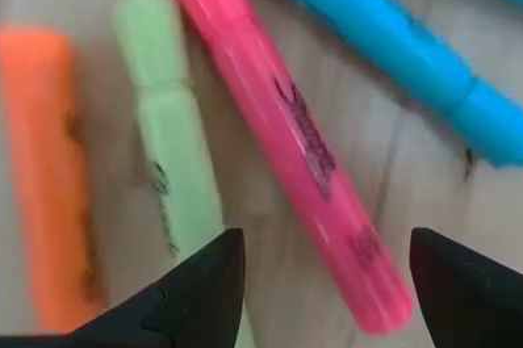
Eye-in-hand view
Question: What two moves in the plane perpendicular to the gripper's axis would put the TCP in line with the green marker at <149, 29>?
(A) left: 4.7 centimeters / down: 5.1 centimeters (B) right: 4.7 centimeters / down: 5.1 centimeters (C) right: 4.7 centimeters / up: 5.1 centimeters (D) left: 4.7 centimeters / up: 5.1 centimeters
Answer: D

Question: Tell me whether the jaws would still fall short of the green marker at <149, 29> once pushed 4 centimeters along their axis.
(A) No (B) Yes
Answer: A

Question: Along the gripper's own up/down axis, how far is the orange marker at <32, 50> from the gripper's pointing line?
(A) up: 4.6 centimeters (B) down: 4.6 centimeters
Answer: A

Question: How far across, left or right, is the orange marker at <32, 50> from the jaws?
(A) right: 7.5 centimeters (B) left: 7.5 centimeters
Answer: B

